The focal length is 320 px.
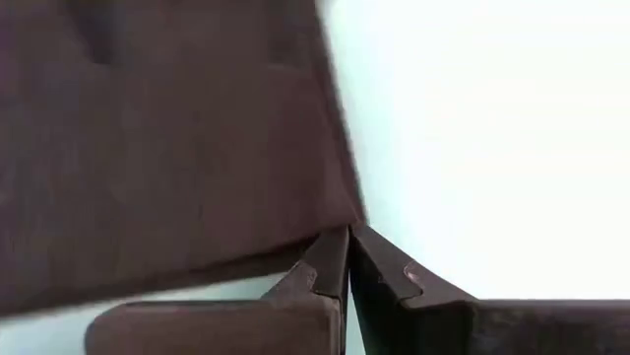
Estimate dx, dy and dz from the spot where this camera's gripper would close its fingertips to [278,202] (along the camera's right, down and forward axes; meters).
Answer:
(-0.024, -0.011, 0.005)

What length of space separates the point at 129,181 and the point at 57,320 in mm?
48

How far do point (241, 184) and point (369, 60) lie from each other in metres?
0.08

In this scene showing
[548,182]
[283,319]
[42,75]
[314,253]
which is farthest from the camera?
[548,182]

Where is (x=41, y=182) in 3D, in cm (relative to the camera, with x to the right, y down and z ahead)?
(-9.1, 0.1, 10.4)

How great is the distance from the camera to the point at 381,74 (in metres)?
0.15

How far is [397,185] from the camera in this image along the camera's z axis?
129 mm

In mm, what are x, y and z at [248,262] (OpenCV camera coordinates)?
(-25, 29, 113)

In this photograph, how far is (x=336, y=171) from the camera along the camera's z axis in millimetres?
121

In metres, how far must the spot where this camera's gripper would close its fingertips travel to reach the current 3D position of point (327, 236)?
0.02

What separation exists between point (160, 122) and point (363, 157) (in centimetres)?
7.7

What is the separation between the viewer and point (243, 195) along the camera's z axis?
0.12 metres

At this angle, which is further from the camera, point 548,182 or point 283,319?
point 548,182

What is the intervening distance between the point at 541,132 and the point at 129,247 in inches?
7.63

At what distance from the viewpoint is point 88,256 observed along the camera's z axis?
0.343 feet

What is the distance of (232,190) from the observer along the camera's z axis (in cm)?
11.4

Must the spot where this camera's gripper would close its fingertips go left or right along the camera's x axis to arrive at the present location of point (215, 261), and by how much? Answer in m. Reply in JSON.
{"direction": "left", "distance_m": 0.046}

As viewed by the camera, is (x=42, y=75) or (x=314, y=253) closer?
(x=314, y=253)

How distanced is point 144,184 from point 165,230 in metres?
0.02

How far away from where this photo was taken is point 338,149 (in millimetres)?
123

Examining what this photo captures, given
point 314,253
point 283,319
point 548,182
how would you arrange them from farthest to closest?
point 548,182 → point 314,253 → point 283,319

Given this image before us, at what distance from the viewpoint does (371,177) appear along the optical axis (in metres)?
0.13

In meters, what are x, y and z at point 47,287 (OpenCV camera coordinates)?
(-0.086, 0.034, 0.101)

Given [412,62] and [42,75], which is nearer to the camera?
[42,75]

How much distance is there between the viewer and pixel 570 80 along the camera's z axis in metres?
0.18

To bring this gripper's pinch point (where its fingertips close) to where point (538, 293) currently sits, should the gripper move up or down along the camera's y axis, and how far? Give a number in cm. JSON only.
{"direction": "down", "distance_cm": 2.8}

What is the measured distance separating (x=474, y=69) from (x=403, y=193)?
0.289 feet
